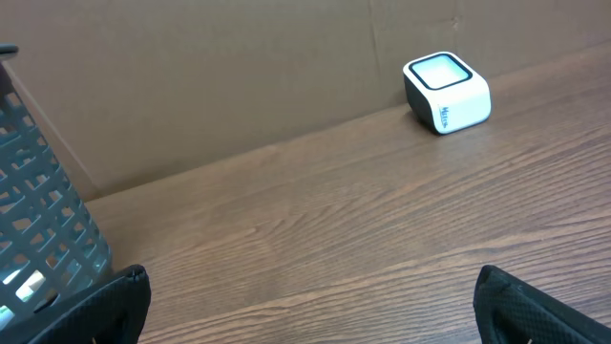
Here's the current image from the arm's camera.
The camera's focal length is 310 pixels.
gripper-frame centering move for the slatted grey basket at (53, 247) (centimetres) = left: 24; down: 12
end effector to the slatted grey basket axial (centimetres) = 16
